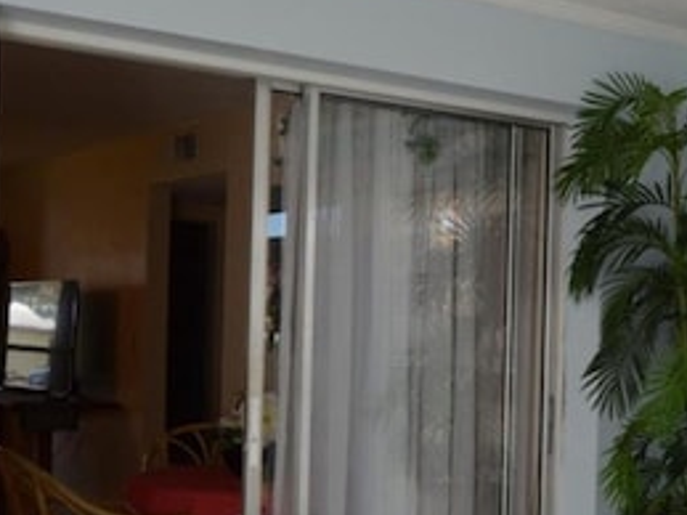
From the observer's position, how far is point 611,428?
3.97 metres

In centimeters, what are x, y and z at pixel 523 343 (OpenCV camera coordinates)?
(56, 27, 398)

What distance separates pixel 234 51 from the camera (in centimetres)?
340

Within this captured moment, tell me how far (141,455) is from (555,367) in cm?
387

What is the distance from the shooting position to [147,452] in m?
6.99

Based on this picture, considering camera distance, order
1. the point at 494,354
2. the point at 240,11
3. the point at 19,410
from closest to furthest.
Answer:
the point at 240,11, the point at 494,354, the point at 19,410

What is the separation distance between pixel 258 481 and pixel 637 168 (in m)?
1.40

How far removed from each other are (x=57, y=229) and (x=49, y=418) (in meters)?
1.43

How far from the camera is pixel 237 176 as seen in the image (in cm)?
629

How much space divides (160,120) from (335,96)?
3.37 metres

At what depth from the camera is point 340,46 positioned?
3.47 m

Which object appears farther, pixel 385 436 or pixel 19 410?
pixel 19 410

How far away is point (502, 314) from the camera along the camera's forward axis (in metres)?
3.93

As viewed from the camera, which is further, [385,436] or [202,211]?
[202,211]

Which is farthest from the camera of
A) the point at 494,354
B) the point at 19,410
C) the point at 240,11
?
the point at 19,410

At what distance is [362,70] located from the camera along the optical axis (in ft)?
11.7

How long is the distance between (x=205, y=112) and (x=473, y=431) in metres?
3.17

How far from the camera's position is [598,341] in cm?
399

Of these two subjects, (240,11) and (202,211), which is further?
(202,211)

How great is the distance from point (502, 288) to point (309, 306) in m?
0.69

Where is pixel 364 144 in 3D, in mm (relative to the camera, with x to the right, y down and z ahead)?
(64, -319, 3704)

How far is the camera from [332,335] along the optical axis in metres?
3.63

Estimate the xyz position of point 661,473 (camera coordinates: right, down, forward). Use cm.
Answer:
(97, 66, 381)
